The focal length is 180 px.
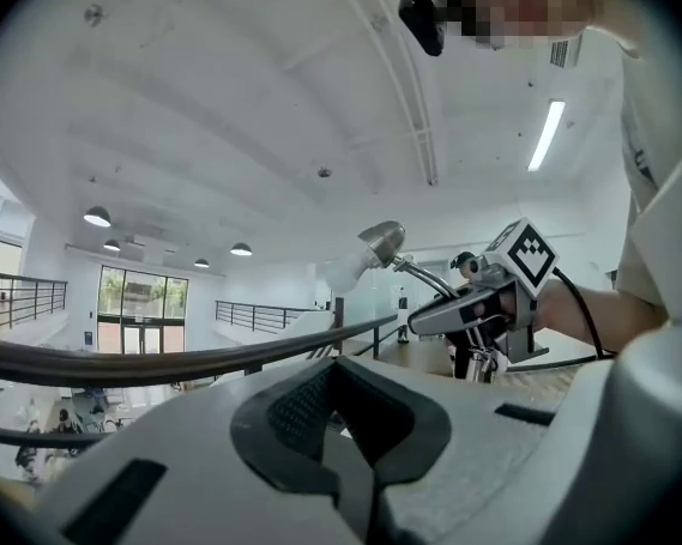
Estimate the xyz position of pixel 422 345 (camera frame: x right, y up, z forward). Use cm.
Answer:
(93.1, -83.1, 190.4)

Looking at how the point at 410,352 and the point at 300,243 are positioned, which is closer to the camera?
the point at 410,352

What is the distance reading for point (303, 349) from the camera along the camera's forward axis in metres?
0.820

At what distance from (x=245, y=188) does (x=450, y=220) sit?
15.124 ft

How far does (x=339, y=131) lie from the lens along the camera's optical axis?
246.0 centimetres

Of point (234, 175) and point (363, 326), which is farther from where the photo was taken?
point (234, 175)

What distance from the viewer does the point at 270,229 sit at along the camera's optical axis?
5.571 metres

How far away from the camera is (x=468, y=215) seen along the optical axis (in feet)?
9.924

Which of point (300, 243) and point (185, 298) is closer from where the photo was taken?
point (300, 243)

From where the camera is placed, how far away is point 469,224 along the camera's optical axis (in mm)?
3014

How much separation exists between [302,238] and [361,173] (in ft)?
7.840

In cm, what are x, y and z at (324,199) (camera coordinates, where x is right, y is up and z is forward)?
(-43.4, 194.8, 458.5)

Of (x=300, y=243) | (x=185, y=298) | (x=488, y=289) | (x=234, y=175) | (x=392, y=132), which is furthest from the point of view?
(x=185, y=298)

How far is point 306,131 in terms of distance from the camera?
246.7 cm

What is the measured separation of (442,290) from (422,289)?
18.149 ft

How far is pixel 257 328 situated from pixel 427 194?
20.253 feet

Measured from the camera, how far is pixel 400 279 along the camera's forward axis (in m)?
5.289

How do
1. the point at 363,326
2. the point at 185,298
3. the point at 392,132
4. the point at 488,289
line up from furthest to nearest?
the point at 185,298 > the point at 392,132 > the point at 363,326 > the point at 488,289

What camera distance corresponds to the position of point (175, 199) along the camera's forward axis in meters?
3.567

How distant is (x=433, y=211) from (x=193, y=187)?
5.474m

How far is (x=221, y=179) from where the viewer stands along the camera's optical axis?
333.8 centimetres

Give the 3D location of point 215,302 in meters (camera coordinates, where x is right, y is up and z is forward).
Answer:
(-5.773, -1.411, 7.208)

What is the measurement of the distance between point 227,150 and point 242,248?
2244 mm
